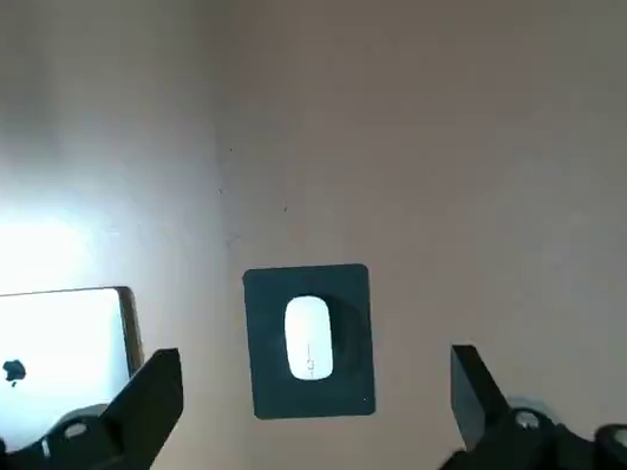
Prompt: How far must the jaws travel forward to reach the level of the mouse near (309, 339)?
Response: about 16.0 in

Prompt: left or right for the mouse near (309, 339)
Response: left

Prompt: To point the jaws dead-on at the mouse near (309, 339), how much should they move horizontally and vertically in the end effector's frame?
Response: left 1.5 in and down 7.3 in

